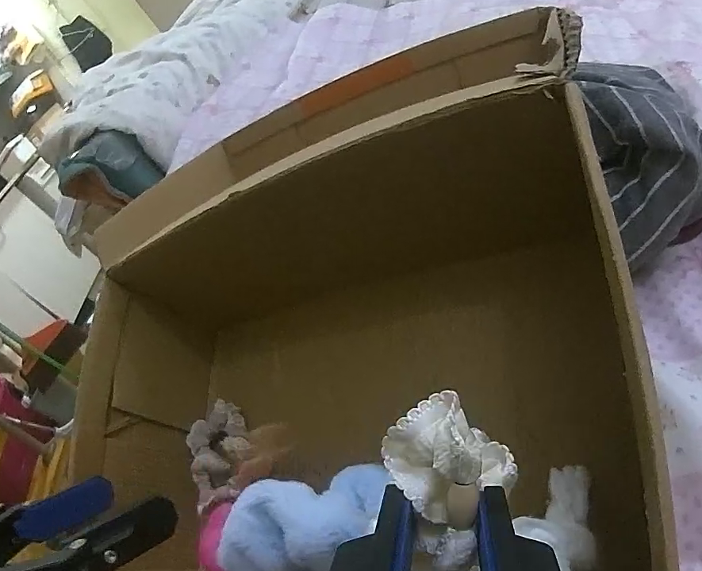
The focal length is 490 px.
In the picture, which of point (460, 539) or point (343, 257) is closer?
point (460, 539)

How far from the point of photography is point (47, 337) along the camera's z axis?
4.991ft

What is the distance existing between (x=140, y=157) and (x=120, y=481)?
0.443 metres

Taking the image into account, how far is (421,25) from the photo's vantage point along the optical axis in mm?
697

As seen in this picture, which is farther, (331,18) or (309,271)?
(331,18)

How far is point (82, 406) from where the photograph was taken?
0.247 m

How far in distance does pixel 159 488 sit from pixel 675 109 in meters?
0.381

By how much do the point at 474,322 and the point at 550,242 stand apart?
5.8cm

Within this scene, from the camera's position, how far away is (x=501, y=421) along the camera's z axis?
21.1cm

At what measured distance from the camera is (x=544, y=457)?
0.629 feet

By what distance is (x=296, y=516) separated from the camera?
137 mm

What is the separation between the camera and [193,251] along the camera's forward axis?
0.875ft

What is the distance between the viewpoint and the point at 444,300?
0.854ft

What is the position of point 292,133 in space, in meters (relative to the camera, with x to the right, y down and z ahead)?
(-0.052, -0.128, 0.396)

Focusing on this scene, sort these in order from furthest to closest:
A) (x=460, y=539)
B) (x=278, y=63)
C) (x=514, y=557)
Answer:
(x=278, y=63), (x=460, y=539), (x=514, y=557)

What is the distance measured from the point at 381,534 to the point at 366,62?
2.358 ft

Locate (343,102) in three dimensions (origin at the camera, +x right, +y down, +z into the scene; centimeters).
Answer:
(-1.1, -14.5, 37.0)

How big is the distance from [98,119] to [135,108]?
0.050m

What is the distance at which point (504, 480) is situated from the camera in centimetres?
11.5

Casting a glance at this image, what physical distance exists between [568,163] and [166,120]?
55.8 cm

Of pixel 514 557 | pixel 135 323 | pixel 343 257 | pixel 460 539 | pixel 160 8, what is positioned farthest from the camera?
pixel 160 8

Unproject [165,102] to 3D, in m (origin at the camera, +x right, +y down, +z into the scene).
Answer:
(-0.260, -0.255, 0.605)

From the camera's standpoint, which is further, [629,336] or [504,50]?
[504,50]
